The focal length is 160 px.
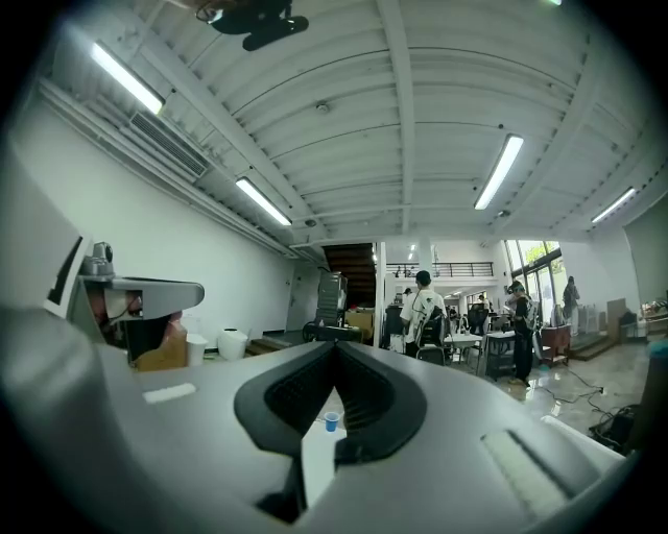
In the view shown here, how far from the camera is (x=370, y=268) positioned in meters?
3.966

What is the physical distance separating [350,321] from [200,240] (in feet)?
9.725

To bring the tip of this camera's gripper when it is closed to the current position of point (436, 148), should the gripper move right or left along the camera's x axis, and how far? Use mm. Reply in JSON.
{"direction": "right", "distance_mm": 1077}

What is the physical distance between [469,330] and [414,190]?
96.68 inches

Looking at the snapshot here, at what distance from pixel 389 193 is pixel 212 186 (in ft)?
9.395

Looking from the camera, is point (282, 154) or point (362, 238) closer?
point (282, 154)

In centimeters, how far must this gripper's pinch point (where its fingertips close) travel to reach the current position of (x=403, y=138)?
181.4

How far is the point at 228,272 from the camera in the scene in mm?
2632

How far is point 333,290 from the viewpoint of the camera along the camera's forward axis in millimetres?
3266

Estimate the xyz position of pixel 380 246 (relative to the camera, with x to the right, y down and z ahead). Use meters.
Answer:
(0.978, -0.393, 3.506)

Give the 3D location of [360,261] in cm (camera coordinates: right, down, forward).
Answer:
(57.3, -6.4, 388.7)

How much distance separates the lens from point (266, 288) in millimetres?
3600

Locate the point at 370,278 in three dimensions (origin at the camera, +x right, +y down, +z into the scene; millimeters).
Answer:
(870, 409, 4158)

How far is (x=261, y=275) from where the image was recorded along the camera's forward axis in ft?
11.329

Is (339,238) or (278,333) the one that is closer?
(339,238)

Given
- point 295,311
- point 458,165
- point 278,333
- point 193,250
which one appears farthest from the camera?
point 295,311

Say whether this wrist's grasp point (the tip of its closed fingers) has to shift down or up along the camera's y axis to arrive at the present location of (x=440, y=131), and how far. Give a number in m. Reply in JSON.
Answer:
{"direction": "up", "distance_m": 1.362}

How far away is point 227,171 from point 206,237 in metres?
1.268

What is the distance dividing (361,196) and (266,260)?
2676 mm

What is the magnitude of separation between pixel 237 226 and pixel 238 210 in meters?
0.383

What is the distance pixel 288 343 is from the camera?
10.183 feet

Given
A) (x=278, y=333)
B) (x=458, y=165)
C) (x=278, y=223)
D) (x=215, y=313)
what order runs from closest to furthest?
(x=458, y=165)
(x=215, y=313)
(x=278, y=223)
(x=278, y=333)

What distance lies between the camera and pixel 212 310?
2.266m

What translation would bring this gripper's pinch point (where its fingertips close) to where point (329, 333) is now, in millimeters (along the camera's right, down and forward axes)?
(-127, 1060, 2281)

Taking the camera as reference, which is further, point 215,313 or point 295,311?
point 295,311

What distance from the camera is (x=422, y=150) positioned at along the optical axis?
4.518 feet

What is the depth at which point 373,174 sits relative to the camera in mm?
1846
